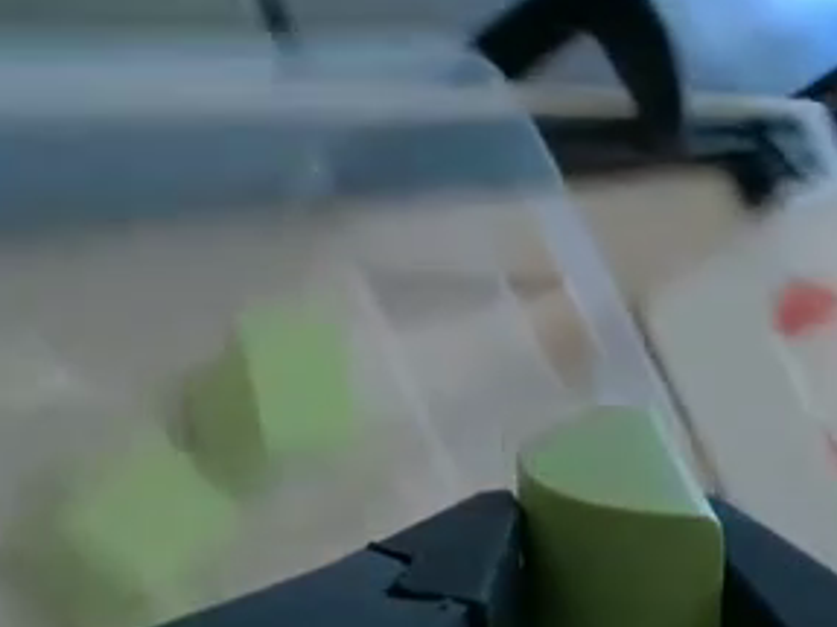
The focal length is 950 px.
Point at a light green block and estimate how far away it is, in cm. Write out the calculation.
Location: (619, 587)
Endpoints: (529, 603), (721, 603)
Apparent size = 721 − 529 = 192 px
Actual size ≈ 1.8 cm
Distance = focal length × actual size ÷ apparent size = 950 × 1.8 ÷ 192 = 8.9 cm
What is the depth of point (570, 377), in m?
0.369
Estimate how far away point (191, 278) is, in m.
0.262
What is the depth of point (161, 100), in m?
0.227
